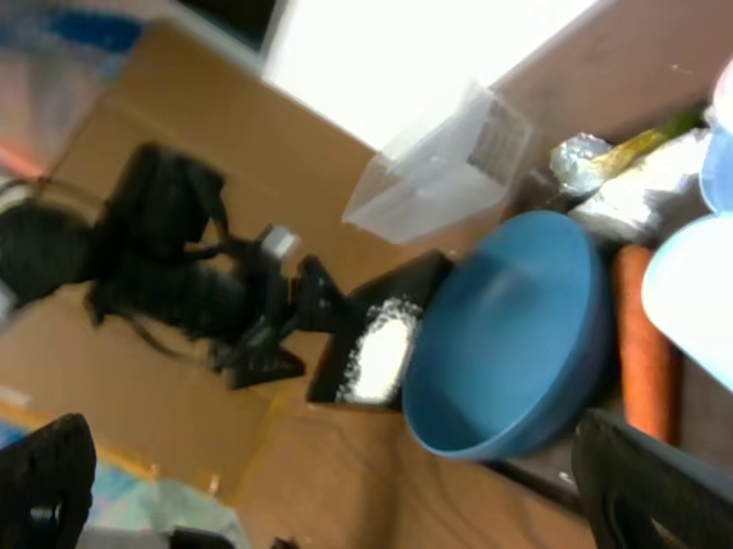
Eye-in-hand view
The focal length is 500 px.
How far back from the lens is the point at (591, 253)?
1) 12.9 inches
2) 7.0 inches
1

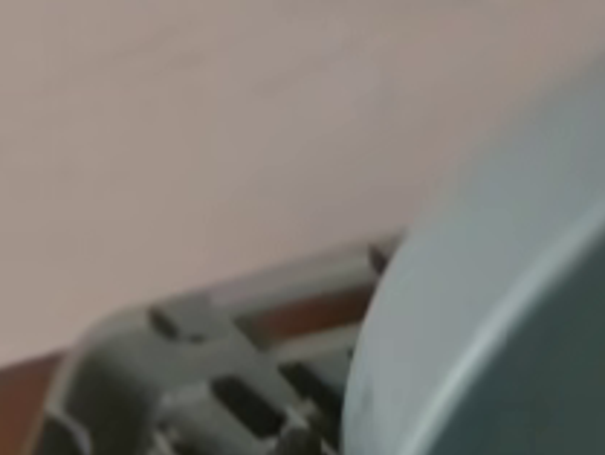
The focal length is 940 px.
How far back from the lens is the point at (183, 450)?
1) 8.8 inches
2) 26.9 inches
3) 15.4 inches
3

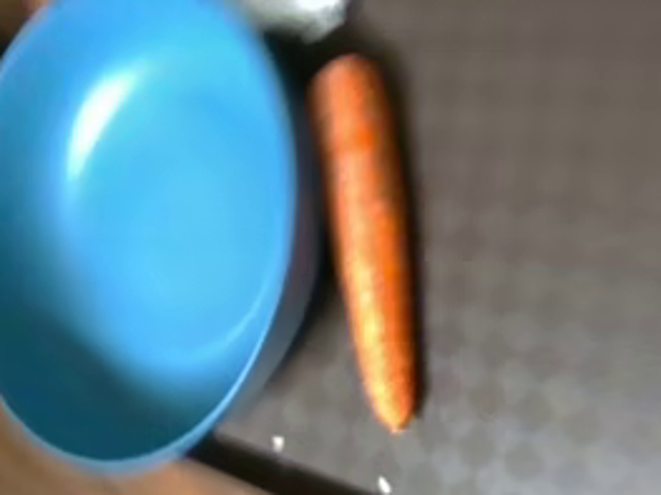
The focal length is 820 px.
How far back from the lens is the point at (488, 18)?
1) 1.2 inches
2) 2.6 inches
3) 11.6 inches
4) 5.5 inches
3

